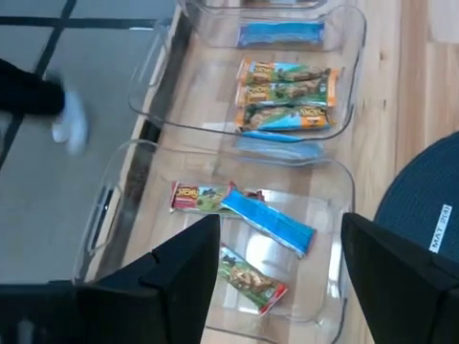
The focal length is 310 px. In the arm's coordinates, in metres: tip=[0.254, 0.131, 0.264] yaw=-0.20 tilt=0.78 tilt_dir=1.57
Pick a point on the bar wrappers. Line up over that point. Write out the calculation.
Bar wrappers: at (283, 94)
Going straight down, the gripper lands at: (309, 285)
Error right in the picture: about -0.017 m
Error up in the picture: about 0.239 m
Picture right, in the arm's axes = (cos(yaw), sin(yaw)) = (cos(-0.20), sin(-0.20)) = (0.980, -0.199)
Picture up, in the arm's axes = (-sin(yaw), cos(yaw)) = (0.199, 0.980)
Move = error right * picture right + error up * picture up = -0.017 * (0.980, -0.199) + 0.239 * (0.199, 0.980) = (0.031, 0.238) m
Goal = tip + move = (0.254, 0.131) + (0.031, 0.238) = (0.285, 0.369) m
Distance to move = sqrt(0.031^2 + 0.238^2) = 0.240 m
Lined up before moving (within 0.02 m)? 0.240 >= 0.02, so no
